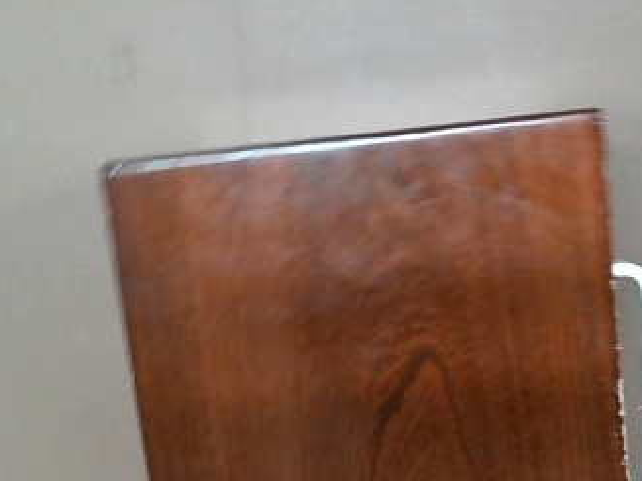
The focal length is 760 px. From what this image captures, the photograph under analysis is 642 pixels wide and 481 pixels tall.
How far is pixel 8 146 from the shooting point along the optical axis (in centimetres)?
61.9

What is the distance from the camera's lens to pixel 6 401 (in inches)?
25.75

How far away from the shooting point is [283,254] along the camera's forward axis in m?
0.392

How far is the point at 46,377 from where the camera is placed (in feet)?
2.122

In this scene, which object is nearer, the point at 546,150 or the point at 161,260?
the point at 546,150

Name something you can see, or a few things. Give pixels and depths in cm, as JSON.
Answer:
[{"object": "drawer", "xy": [375, 409], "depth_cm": 40.0}]

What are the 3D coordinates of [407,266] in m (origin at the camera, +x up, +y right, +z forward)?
(-0.013, 0.045, 0.386)

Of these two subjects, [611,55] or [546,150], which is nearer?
[546,150]

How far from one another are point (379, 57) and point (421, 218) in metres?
0.231

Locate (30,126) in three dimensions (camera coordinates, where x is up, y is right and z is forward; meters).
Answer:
(0.090, -0.228, 0.614)

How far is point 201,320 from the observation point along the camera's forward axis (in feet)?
1.321

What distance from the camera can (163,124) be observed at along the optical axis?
1.975 ft

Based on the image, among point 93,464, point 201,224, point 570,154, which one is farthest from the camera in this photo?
point 93,464

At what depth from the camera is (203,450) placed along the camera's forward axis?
0.414 metres

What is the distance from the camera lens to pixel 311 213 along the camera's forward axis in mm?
388

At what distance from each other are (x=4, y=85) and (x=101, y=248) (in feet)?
0.483

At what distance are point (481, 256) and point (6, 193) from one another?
0.414 meters

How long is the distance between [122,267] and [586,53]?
37.2cm
